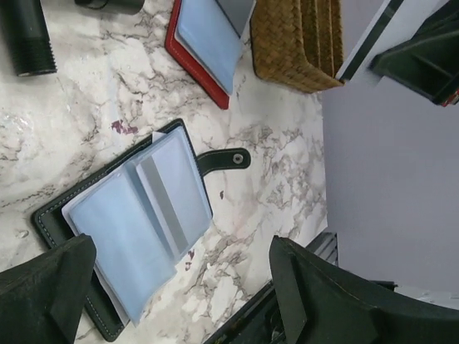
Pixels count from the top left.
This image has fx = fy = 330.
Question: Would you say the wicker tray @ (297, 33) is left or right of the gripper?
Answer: Right

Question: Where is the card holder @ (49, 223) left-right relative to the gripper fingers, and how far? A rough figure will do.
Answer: Left 0.08 meters

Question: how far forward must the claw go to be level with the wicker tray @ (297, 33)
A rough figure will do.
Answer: 0.31 meters

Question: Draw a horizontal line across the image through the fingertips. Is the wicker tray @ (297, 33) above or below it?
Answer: Above

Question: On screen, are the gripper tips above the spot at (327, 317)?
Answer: Yes

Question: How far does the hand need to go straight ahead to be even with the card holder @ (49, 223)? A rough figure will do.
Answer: 0.03 meters

